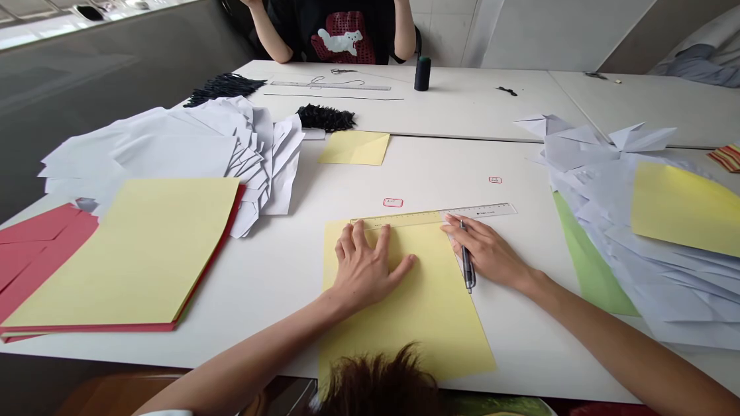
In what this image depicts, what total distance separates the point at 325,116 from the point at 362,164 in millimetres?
231

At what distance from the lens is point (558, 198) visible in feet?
1.189

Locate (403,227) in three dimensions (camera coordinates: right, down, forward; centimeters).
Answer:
(6.2, 4.5, 36.9)

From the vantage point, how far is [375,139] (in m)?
0.529

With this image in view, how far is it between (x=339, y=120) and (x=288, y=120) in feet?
0.430

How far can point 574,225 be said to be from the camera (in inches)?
12.76

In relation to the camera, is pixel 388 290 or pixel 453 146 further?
pixel 453 146

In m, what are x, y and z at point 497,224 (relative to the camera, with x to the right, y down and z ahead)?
(0.237, 0.040, 0.354)

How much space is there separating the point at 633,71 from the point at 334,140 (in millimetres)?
2334

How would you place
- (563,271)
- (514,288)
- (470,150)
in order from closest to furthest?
(514,288)
(563,271)
(470,150)

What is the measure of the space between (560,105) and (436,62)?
123.1 centimetres

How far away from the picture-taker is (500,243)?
0.949 feet

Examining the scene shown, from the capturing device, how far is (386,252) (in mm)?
316

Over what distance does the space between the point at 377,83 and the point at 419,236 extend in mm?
741

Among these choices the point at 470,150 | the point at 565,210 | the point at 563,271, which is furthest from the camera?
the point at 470,150

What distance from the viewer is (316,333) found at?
0.851ft

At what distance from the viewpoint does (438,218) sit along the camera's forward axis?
37.2 centimetres

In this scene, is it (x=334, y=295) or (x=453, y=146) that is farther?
(x=453, y=146)

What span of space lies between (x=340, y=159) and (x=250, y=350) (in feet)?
1.418

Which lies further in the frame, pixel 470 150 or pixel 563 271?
pixel 470 150

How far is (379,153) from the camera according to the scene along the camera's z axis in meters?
0.497

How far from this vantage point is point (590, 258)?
292mm

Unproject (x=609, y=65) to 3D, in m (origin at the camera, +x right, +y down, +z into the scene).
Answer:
(1.683, -1.342, 1.191)
